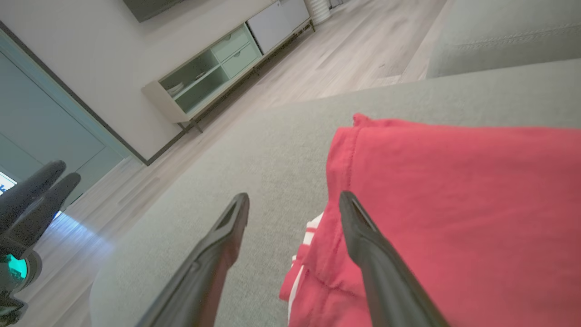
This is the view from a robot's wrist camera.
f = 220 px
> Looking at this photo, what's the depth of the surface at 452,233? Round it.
11 cm.
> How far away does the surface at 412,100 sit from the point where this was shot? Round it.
25 cm.
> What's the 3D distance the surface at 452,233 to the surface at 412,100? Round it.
20 cm.
